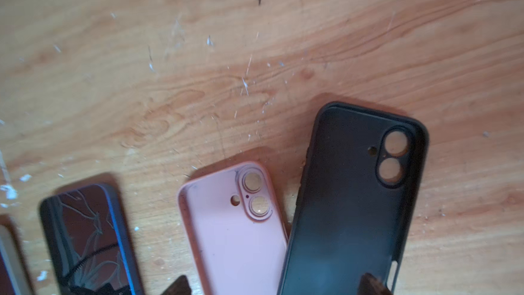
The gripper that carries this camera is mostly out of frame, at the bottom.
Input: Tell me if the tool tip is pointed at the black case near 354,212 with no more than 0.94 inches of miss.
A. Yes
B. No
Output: B
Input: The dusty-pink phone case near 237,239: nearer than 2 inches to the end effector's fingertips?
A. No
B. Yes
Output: A
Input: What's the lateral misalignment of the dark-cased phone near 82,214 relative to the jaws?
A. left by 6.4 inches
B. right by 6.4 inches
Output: A
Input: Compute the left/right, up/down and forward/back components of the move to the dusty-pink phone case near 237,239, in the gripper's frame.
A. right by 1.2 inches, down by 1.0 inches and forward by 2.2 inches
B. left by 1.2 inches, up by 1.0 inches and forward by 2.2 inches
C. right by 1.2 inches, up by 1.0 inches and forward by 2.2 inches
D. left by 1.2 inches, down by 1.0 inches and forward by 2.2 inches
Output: D
